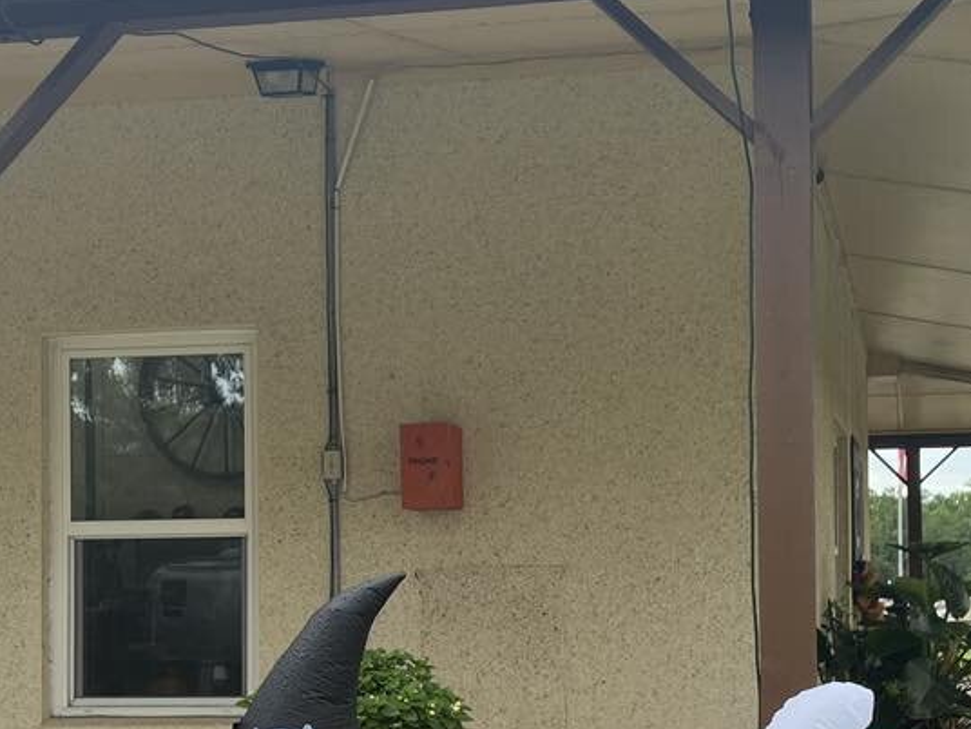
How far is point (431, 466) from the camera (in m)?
7.059
